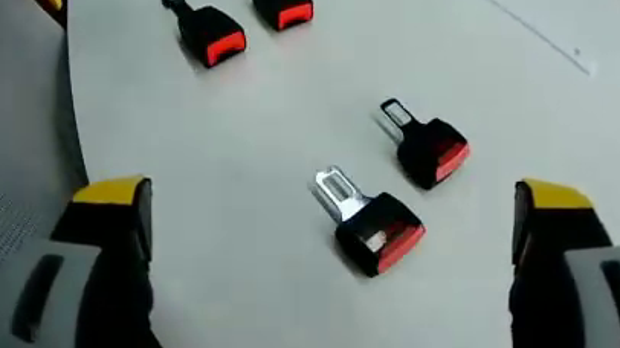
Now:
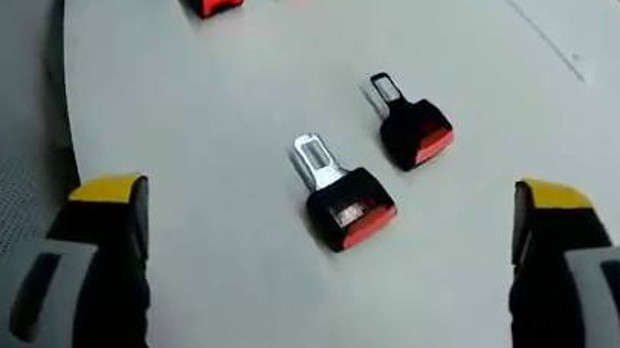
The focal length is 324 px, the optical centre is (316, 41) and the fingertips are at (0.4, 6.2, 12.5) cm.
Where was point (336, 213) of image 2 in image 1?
[366, 240]
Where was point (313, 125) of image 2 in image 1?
[332, 159]
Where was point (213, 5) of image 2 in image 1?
[217, 54]
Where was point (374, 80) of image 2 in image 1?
[385, 107]
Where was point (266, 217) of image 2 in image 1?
[295, 250]
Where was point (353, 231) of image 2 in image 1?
[385, 255]
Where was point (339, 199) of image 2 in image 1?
[367, 226]
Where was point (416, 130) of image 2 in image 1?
[432, 149]
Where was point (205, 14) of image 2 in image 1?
[210, 63]
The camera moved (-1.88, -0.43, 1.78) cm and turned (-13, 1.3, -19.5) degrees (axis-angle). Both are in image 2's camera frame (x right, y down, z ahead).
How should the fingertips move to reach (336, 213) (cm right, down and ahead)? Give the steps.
Same point in image 1: (366, 240)
Lens distortion: too large to triangulate
Estimated depth ≈ 18.7 cm
Right of the camera ≈ 1.3 cm
Down from the camera ≈ 11.1 cm
From the fingertips = (right, down, depth) - fingertips = (1.3, 11.1, 18.7) - (0.4, 6.2, 12.5) = (0.9, 4.9, 6.2) cm
Between the fingers? no
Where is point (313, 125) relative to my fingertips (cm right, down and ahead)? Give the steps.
Same point in image 1: (332, 159)
Lens distortion: too large to triangulate
Estimated depth ≈ 25.6 cm
Right of the camera ≈ -0.2 cm
Down from the camera ≈ 6.8 cm
From the fingertips = (right, down, depth) - fingertips = (-0.2, 6.8, 25.6) - (0.4, 6.2, 12.5) = (-0.6, 0.6, 13.1) cm
Between the fingers? no
